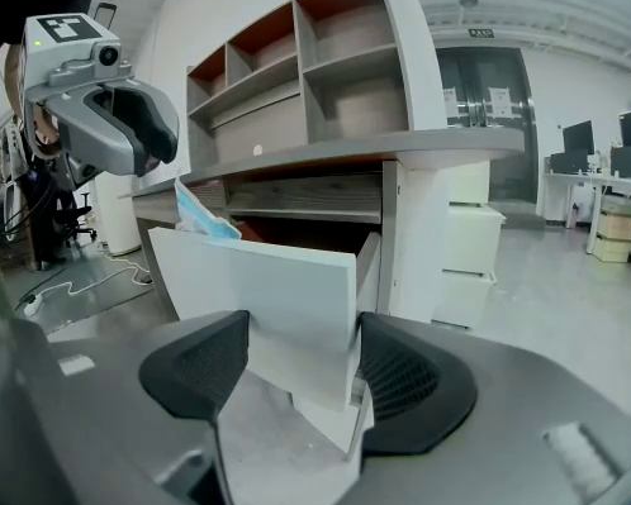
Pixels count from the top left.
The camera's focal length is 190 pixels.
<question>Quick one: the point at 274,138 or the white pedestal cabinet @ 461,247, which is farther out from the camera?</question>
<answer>Farther: the white pedestal cabinet @ 461,247</answer>
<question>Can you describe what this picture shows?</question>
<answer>A wide-angle view over dark gripper fingers shows a desk with a white-fronted drawer pulled out, a light blue item hanging over the drawer's edge, shelves above, another gripper at the upper left, and an office-like room with monitors behind.</answer>
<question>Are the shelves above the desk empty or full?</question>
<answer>The shelves above the desk look empty.</answer>
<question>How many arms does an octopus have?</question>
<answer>An octopus has eight arms.</answer>
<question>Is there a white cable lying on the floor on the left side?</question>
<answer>Yes, a white cable runs along the floor on the left.</answer>
